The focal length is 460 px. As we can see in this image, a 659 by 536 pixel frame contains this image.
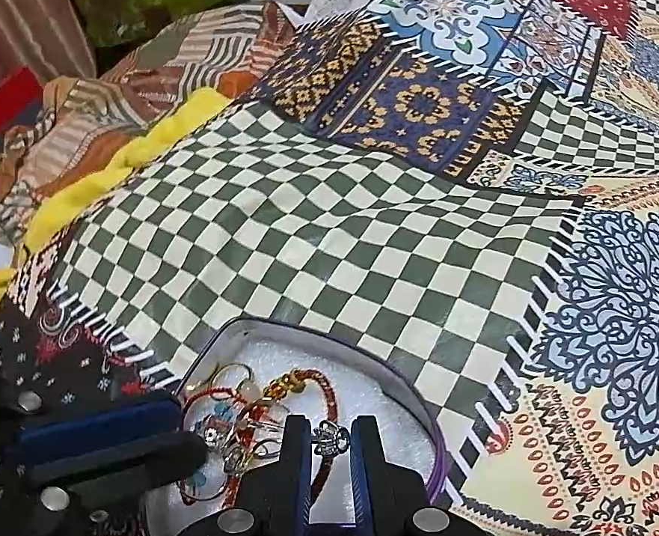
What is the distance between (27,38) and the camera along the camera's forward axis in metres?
1.259

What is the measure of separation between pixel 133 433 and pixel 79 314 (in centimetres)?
14.7

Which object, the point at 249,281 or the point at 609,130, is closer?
the point at 249,281

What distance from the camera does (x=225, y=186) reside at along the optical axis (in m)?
0.258

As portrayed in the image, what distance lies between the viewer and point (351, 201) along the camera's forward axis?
259mm

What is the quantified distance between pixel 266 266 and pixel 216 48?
768mm

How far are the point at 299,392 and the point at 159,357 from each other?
0.085 meters

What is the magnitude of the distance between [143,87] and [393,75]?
0.667 m

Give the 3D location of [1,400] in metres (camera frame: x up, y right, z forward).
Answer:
(-0.037, -0.099, 0.110)

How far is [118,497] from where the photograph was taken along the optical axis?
100mm

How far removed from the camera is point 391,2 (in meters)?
0.354

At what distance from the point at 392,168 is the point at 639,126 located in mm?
236

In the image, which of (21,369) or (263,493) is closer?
(263,493)

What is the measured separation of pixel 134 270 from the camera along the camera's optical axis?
0.243 metres

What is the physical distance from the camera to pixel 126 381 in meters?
0.199

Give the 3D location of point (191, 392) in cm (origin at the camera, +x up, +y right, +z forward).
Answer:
(-4.7, -5.3, 16.7)

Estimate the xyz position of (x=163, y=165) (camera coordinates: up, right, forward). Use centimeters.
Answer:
(6.9, -10.8, 28.6)

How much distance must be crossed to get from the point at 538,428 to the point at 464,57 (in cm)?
31.2

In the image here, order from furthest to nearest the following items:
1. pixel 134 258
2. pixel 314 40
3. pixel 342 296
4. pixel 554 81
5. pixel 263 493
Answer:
pixel 314 40 > pixel 554 81 > pixel 134 258 > pixel 342 296 > pixel 263 493

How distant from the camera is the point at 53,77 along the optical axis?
1396 mm

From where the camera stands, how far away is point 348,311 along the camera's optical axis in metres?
0.205

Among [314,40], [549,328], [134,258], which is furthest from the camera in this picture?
[314,40]

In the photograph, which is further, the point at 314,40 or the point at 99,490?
the point at 314,40
